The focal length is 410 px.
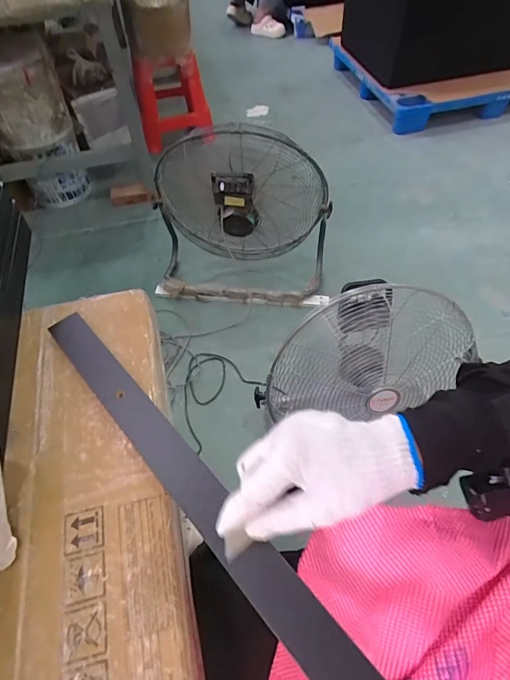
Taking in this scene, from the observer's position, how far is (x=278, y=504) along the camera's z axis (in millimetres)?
302

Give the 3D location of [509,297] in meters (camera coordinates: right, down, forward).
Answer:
(0.903, -0.150, 1.469)

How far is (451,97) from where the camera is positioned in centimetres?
227.1

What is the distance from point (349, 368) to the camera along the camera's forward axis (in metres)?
1.028

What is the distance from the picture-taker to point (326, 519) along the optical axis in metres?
0.291

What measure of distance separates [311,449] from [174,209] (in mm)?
1291

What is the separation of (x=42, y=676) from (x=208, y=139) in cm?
115.3

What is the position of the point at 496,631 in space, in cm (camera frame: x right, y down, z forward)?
(17.9, 21.7, 30.7)

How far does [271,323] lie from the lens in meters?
1.467

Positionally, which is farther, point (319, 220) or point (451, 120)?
point (451, 120)

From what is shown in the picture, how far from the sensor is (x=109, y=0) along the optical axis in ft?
3.546

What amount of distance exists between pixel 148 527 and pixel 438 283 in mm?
1656

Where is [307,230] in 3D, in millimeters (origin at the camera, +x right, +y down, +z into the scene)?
(188, -389, 1468)

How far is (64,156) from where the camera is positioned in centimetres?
158.8

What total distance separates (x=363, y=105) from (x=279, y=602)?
9.264ft

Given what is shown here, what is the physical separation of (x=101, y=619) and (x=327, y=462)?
0.207 metres

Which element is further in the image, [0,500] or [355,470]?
[0,500]

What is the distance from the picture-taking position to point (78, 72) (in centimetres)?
160.5

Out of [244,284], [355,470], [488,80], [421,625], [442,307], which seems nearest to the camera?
[355,470]

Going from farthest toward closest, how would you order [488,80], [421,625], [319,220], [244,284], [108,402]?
[488,80]
[244,284]
[319,220]
[108,402]
[421,625]

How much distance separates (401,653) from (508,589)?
0.314 feet

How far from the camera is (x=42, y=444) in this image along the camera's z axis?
0.388m
